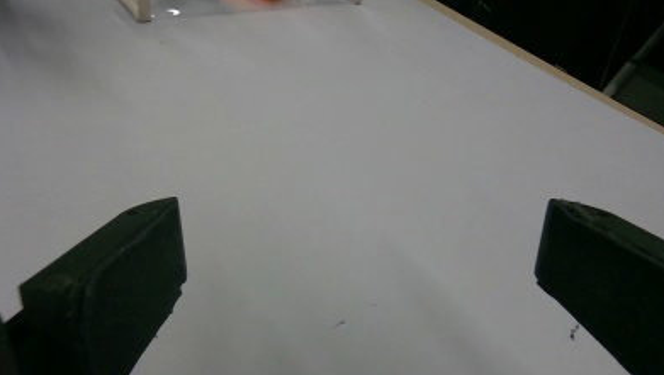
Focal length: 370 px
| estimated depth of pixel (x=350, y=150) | 24.1 centimetres |
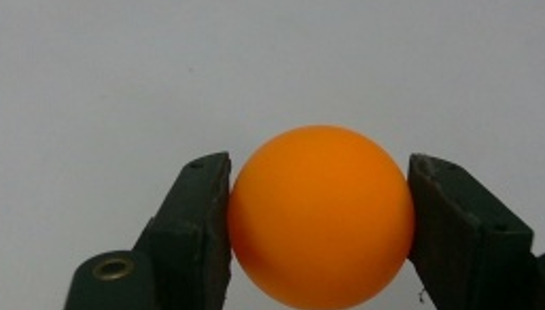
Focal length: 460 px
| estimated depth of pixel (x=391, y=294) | 18.2 centimetres |
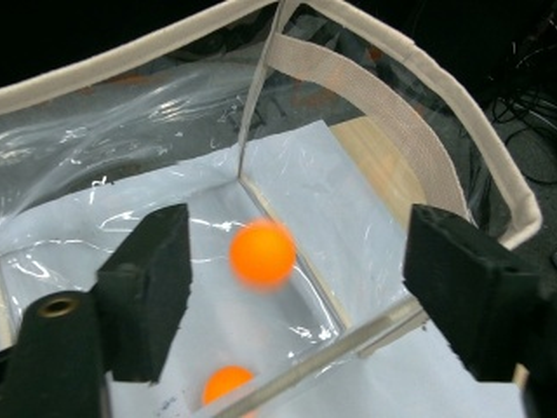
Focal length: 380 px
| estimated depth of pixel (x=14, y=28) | 45.2 centimetres |
